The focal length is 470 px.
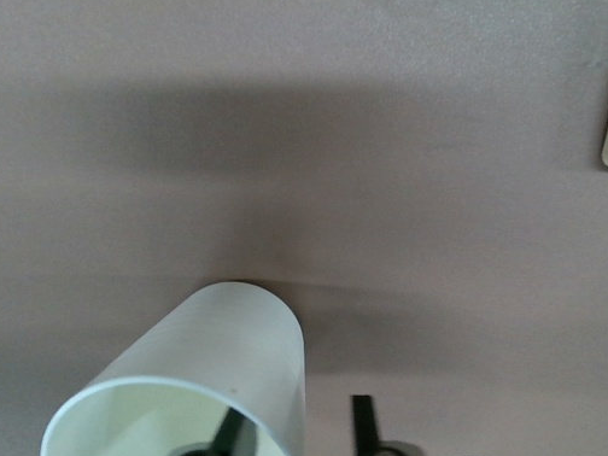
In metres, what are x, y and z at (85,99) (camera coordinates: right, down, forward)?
(-0.080, -0.047, 0.178)

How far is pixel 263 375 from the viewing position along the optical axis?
0.14 meters

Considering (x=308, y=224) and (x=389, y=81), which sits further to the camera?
(x=308, y=224)

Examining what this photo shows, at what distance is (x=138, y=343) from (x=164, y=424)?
1.83 inches

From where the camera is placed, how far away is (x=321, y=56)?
6.44 inches

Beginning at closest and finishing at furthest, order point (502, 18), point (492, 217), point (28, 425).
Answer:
point (502, 18)
point (492, 217)
point (28, 425)

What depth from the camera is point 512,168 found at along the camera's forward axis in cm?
16.8

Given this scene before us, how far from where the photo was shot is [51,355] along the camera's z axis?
8.60 inches

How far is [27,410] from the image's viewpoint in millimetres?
231

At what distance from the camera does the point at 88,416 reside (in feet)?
0.48

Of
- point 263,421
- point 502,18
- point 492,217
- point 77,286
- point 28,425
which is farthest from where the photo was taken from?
point 28,425

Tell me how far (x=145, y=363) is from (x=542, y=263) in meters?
0.15

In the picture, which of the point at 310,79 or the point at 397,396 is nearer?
the point at 310,79

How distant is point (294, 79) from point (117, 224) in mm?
92

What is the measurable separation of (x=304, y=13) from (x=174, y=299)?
0.407 ft

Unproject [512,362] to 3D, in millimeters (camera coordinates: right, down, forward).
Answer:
(90, 58, 193)

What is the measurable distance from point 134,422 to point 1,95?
130 millimetres

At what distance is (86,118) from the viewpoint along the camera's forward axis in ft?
0.59

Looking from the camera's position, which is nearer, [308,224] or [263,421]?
[263,421]

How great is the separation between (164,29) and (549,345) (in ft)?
0.64

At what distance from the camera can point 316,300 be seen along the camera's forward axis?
0.19m

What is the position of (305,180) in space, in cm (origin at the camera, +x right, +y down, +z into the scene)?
(0.1, -1.8, 17.8)

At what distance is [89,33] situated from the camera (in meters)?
0.17
